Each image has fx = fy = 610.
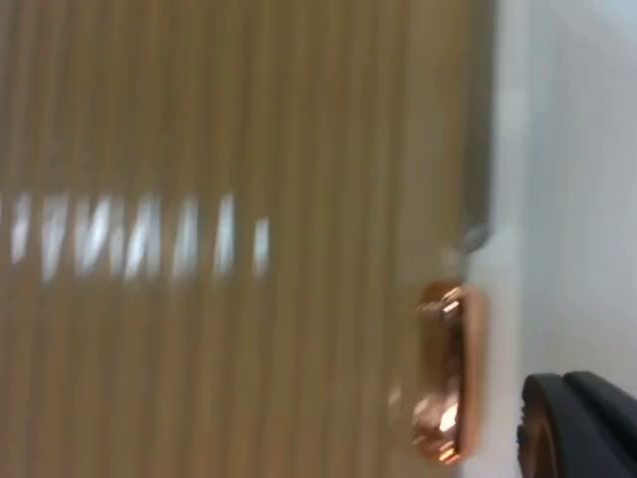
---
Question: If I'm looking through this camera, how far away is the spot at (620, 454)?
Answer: 10.7 cm

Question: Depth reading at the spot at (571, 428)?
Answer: 11.5 cm

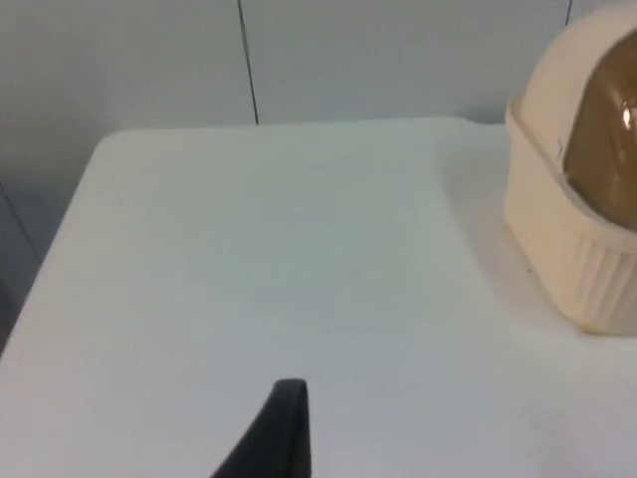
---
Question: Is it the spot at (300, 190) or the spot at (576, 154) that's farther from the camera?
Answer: the spot at (300, 190)

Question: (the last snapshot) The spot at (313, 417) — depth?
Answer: 49.0 cm

